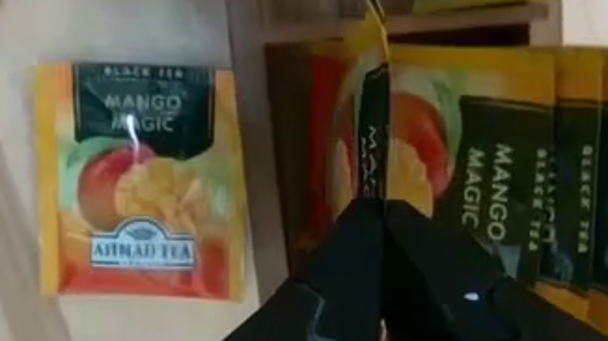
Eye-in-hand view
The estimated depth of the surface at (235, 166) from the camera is 194 millimeters.
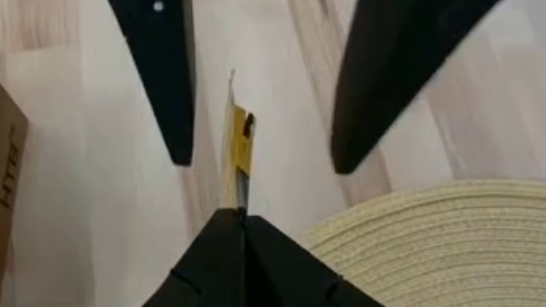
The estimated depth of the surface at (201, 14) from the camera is 275 millimeters.
